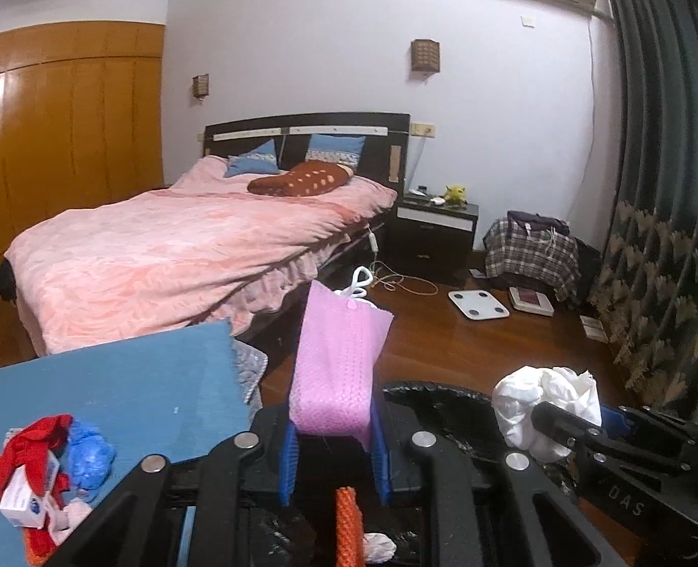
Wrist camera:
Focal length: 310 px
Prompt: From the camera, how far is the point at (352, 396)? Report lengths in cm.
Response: 9.8 centimetres.

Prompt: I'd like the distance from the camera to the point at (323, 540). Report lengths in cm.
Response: 25.4 centimetres.

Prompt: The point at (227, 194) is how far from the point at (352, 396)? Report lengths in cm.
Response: 174.8 centimetres.

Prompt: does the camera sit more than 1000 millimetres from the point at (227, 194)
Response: Yes.

